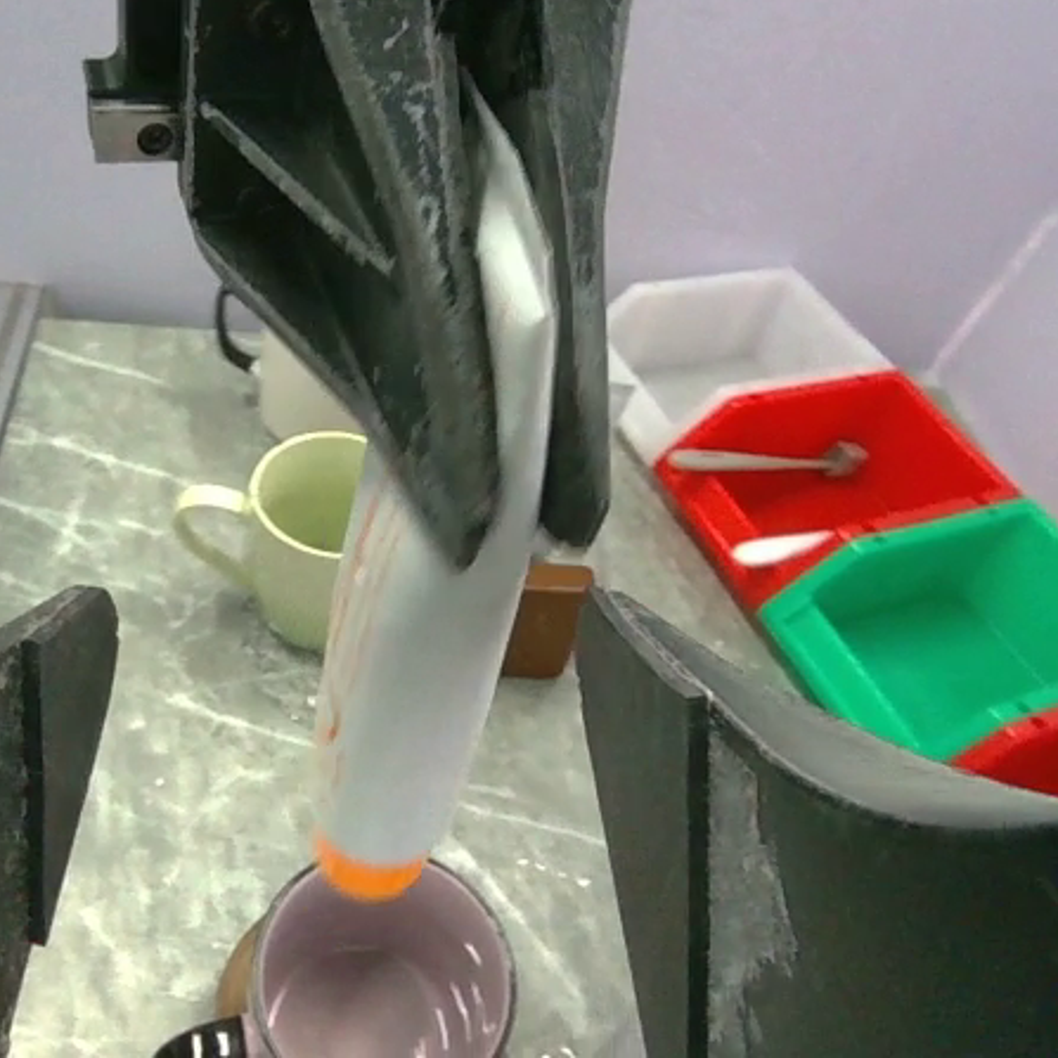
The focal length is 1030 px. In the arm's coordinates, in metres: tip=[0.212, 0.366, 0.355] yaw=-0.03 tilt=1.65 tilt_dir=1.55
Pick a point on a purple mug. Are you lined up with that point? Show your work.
Purple mug: at (382, 976)
Spot straight below the gripper: below the picture
Error right in the picture ≈ 0.055 m
Error up in the picture ≈ 0.060 m
Picture right, in the arm's axes = (cos(yaw), sin(yaw)) = (cos(-0.03), sin(-0.03)) = (1.000, -0.030)
Picture up, in the arm's axes = (-sin(yaw), cos(yaw)) = (0.030, 1.000)
Move = error right × picture right + error up × picture up = 0.055 × (1.000, -0.030) + 0.060 × (0.030, 1.000) = (0.057, 0.058) m
Target = tip + move = (0.212, 0.366) + (0.057, 0.058) = (0.269, 0.424) m
Length of the move = √(0.057² + 0.058²) = 0.081 m
Lined up (within 0.02 m)? 0.081 ≥ 0.02, so no
